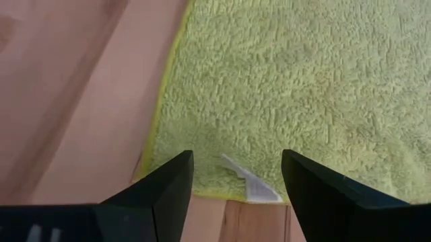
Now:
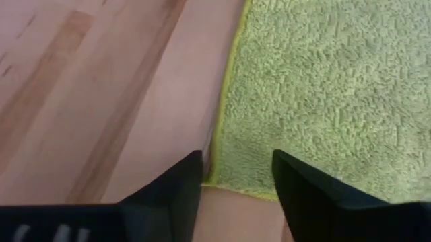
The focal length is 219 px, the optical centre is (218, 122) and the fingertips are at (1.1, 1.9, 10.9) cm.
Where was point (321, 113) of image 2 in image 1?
[257, 113]
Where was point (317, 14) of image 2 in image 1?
[259, 19]
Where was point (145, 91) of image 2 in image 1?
[80, 95]
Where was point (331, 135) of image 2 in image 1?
[266, 134]
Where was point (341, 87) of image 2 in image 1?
[278, 88]
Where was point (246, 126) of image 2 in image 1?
[182, 125]
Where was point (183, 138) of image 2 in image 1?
[119, 138]
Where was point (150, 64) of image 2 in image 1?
[86, 67]
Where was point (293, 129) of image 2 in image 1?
[228, 129]
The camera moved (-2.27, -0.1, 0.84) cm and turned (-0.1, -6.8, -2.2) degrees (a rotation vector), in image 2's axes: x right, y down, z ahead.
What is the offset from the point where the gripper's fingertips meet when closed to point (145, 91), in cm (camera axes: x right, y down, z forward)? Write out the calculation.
Same point in image 1: (80, 95)
Lens distortion: small
Without the rotation = (80, 95) rotated by (0.1, 6.8, 2.2) degrees = (115, 92)
Shift in x = 115 - 145 = -30 px
Pixels from centre = 115 - 218 = -103 px
Depth = (focal length * move right - pixels from centre * move ahead) / shift = (219 * (-2.27) - (-103) * 0.84) / (-30) = (-497.13 - (-86.52)) / (-30) = -410.61 / (-30) = 13.7 cm
Right of the camera = (x - centre x) * depth / focal length = (145 - 218) * 13.7 / 219 = -4.6 cm
Down from the camera = (y - centre y) * depth / focal length = (91 - 122) * 13.7 / 219 = -1.9 cm
Offset = (right, down, depth) - fingertips = (-4.6, -1.9, 13.7) - (1.1, 1.9, 10.9) = (-5.7, -3.8, 2.8) cm
Between the fingers? no
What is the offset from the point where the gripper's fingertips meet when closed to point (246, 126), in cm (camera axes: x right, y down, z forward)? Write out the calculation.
Same point in image 1: (182, 125)
Lens distortion: small
Without the rotation = (182, 125) rotated by (0.1, 6.8, 2.2) degrees = (208, 124)
Shift in x = 208 - 246 = -38 px
Pixels from centre = 208 - 218 = -10 px
Depth = (focal length * move right - pixels from centre * move ahead) / shift = (219 * (-2.27) - (-10) * 0.84) / (-38) = (-497.13 - (-8.4)) / (-38) = -488.73 / (-38) = 12.9 cm
Right of the camera = (x - centre x) * depth / focal length = (246 - 218) * 12.9 / 219 = 1.6 cm
Down from the camera = (y - centre y) * depth / focal length = (126 - 122) * 12.9 / 219 = 0.2 cm
Offset = (right, down, depth) - fingertips = (1.6, 0.2, 12.9) - (1.1, 1.9, 10.9) = (0.5, -1.7, 2.0) cm
Between the fingers? no
